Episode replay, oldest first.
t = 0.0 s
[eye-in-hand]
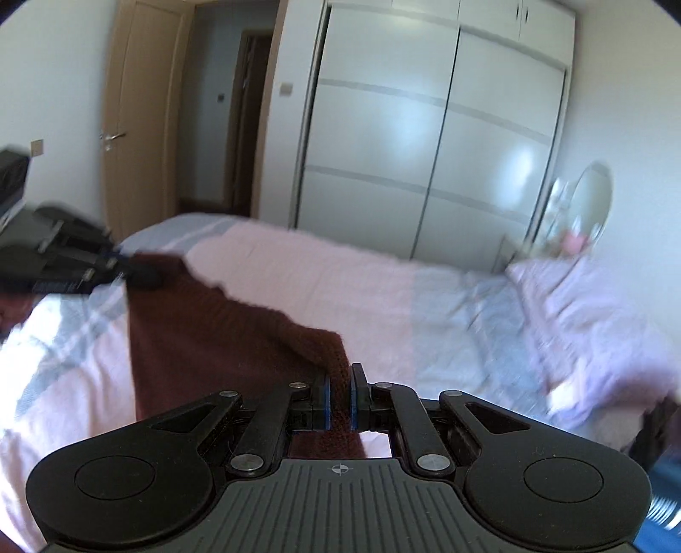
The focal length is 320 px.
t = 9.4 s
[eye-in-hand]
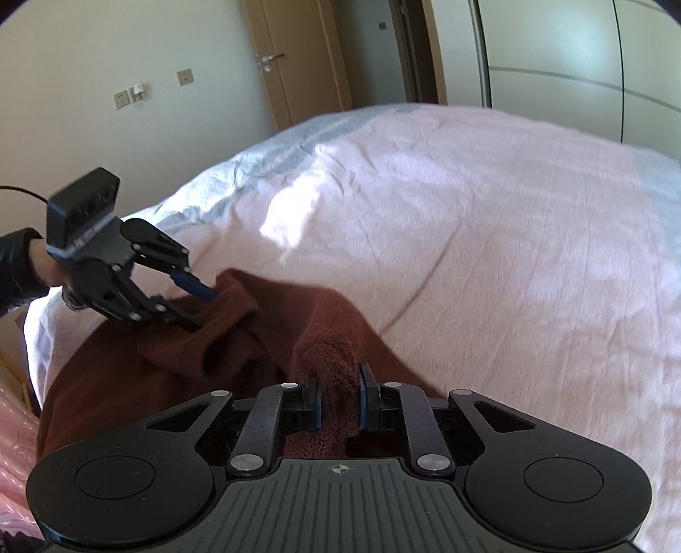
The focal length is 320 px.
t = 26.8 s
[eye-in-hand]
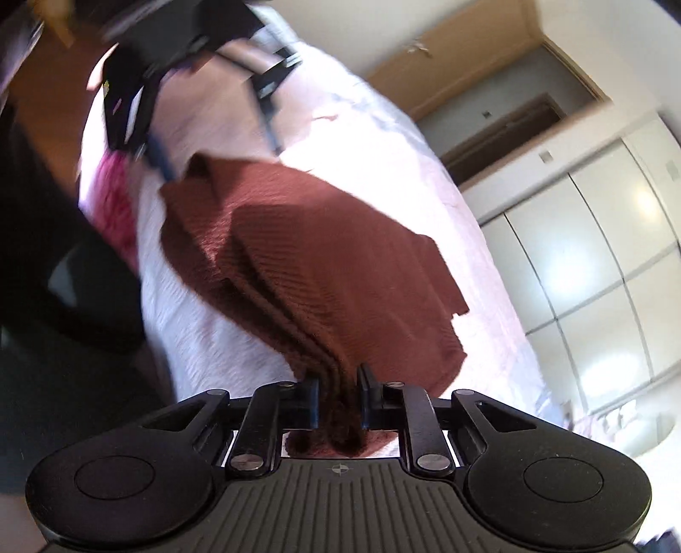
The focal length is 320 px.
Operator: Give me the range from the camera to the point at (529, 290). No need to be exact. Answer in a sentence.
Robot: The distance from the camera to the point at (529, 290) is 2.0 m.
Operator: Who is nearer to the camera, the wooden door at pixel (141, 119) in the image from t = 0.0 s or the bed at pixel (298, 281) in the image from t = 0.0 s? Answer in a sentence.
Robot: From the camera's viewpoint, the closer of the wooden door at pixel (141, 119) in the image from t = 0.0 s and the bed at pixel (298, 281) in the image from t = 0.0 s is the bed.
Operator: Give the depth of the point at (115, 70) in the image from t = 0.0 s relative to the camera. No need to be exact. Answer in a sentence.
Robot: The z-distance from the camera to the point at (115, 70) in the image from t = 0.0 s is 1.2 m.
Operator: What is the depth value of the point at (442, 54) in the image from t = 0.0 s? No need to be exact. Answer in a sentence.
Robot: The range from the camera to the point at (442, 54) in the image from t = 0.0 s is 1.6 m.
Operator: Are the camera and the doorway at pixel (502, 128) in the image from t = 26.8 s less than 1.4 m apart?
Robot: No.
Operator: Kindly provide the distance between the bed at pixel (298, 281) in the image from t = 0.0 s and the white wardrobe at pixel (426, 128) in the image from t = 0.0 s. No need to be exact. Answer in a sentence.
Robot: As the crow flies, the bed at pixel (298, 281) in the image from t = 0.0 s to the white wardrobe at pixel (426, 128) in the image from t = 0.0 s is 1.5 m.
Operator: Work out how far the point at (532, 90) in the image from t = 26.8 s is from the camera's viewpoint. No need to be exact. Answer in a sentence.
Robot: The range from the camera to the point at (532, 90) in the image from t = 26.8 s is 2.6 m.
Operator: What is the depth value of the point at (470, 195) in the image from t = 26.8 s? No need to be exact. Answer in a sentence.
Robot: The camera is separated from the point at (470, 195) in the image from t = 26.8 s by 2.3 m.
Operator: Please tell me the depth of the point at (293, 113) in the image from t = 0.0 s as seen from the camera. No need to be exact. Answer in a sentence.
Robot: The estimated depth of the point at (293, 113) in the image from t = 0.0 s from the camera is 1.9 m.
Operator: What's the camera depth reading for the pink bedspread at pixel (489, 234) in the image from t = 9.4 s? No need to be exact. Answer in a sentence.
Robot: The image puts the pink bedspread at pixel (489, 234) in the image from t = 9.4 s at a depth of 0.4 m.
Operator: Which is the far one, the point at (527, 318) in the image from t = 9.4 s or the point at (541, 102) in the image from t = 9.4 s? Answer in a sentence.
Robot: Between the point at (541, 102) in the image from t = 9.4 s and the point at (527, 318) in the image from t = 9.4 s, the one that lies farther from the camera is the point at (541, 102) in the image from t = 9.4 s.
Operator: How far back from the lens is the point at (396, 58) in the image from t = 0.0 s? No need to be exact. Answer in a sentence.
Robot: From where the picture was taken, the point at (396, 58) in the image from t = 0.0 s is about 1.7 m away.
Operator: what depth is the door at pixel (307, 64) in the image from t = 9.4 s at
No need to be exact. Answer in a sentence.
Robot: Relative to the camera, the door at pixel (307, 64) in the image from t = 9.4 s sits at a depth of 1.7 m.
